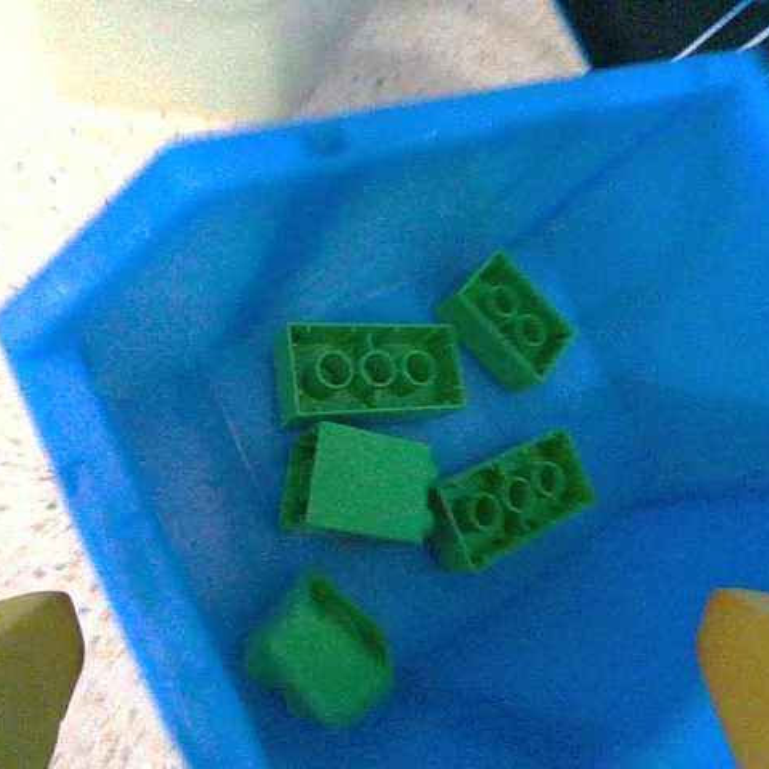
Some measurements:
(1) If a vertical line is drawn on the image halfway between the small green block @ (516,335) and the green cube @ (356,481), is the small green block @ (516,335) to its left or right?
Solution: right
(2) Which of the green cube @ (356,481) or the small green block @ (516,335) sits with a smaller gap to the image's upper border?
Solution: the small green block
